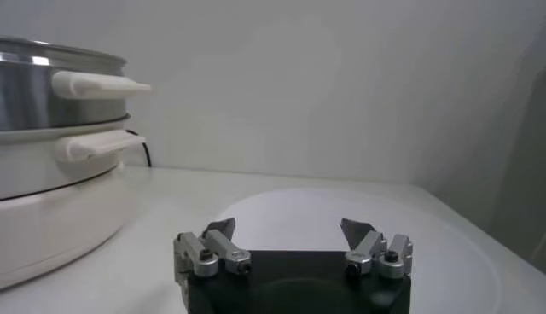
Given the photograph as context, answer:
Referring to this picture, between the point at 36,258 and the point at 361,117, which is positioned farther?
the point at 361,117

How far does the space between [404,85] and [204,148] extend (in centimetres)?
46.5

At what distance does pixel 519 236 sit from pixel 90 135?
89.2cm

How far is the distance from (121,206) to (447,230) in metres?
0.427

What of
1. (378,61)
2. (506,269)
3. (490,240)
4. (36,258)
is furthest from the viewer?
(378,61)

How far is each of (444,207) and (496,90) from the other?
0.289 m

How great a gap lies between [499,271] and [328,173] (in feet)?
1.205

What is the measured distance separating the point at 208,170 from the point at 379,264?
0.558 meters

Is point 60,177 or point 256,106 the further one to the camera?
point 256,106

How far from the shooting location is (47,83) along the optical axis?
0.802 feet

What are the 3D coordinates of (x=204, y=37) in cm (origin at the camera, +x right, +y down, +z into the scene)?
(-15.5, -25.9, 59.9)

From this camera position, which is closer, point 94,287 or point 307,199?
point 94,287

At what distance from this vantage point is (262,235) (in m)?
0.371

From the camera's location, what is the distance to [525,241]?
66.4 cm

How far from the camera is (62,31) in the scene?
2.005 ft

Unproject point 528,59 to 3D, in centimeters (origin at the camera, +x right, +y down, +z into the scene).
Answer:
(51.7, -20.2, 56.9)

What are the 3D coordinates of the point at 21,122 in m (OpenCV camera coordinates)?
(-0.214, -0.030, 0.233)

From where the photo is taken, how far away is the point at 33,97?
238mm

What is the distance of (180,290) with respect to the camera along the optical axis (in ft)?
0.879

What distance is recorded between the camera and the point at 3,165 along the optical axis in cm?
23.2

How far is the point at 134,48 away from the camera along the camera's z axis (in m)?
0.613

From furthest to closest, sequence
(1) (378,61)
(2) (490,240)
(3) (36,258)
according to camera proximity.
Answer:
(1) (378,61), (2) (490,240), (3) (36,258)

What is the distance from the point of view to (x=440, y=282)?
0.284m
